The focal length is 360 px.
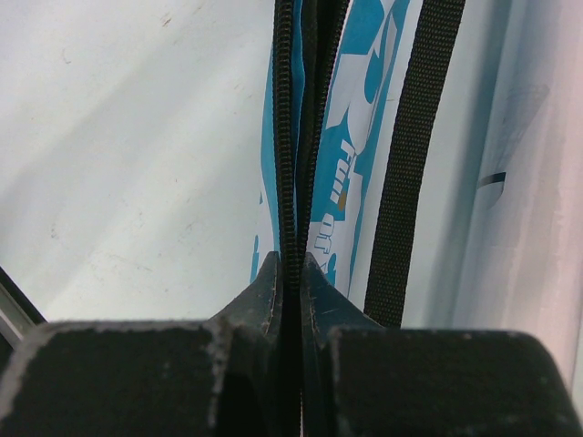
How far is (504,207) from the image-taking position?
8.40 inches

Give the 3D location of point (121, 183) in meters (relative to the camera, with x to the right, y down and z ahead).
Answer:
(-0.139, -0.030, 0.283)

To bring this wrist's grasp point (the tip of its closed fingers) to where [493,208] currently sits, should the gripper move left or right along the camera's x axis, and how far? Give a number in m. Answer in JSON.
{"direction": "right", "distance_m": 0.123}

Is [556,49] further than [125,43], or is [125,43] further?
[125,43]

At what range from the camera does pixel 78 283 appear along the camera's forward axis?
27.0cm

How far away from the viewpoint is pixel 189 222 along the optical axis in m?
0.273

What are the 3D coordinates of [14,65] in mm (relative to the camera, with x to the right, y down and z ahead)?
(-249, -138, 311)

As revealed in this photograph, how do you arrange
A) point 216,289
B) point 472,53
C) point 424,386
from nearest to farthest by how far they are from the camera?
point 424,386 → point 216,289 → point 472,53

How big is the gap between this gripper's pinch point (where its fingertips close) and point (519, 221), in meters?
0.146

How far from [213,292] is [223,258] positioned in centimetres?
2.6

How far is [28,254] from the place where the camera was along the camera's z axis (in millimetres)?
277

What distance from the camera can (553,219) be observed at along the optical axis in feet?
0.661

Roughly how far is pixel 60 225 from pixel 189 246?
0.355ft

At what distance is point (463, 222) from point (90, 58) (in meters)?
0.337

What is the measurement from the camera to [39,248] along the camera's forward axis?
277 millimetres

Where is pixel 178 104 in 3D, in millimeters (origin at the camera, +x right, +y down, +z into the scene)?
(-97, -97, 293)

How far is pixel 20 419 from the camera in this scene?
2.9 cm

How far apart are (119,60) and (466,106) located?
0.292 metres

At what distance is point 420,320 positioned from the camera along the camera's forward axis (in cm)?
24.9

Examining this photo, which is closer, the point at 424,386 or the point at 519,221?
the point at 424,386

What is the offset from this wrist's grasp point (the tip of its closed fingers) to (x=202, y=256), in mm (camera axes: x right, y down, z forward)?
(-69, 10, 118)

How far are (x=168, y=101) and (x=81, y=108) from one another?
2.98 inches

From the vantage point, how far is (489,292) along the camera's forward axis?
21.0 centimetres

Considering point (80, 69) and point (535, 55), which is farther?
point (80, 69)

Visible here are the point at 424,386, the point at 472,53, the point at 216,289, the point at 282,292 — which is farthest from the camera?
the point at 472,53

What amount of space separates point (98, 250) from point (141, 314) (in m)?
0.061

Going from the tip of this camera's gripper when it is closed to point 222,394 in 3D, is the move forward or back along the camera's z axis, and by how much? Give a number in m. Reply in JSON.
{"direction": "back", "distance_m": 0.117}
